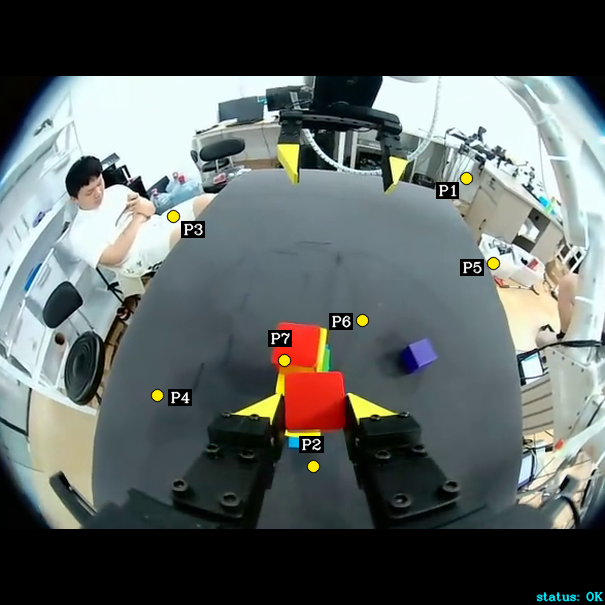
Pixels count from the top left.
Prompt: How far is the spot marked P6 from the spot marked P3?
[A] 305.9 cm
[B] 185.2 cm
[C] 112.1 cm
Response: [C]

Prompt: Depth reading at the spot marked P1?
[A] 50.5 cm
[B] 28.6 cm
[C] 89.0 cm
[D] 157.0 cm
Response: [D]

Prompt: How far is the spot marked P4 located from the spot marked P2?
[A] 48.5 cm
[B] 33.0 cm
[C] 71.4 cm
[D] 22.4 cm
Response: [D]

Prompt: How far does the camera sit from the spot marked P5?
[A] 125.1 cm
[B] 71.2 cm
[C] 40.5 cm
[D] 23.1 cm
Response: [A]

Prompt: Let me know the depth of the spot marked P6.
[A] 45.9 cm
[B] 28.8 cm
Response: [B]

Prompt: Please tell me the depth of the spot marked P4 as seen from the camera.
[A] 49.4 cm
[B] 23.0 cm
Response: [B]

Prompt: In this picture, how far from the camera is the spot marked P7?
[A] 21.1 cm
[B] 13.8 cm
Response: [B]

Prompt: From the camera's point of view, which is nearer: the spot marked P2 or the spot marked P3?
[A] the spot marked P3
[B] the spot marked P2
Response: [B]

